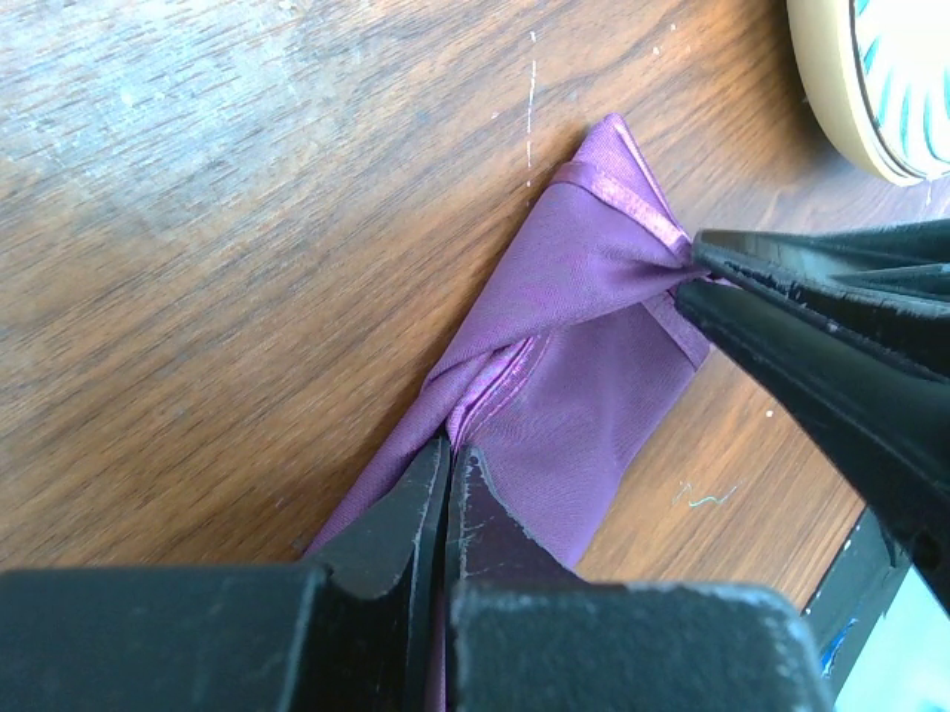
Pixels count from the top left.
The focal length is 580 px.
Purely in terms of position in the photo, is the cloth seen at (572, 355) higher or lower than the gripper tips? higher
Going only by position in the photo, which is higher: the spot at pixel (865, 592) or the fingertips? the fingertips
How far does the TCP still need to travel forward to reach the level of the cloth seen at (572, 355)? 2.9 cm
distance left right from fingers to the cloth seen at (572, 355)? right: 3.3 cm
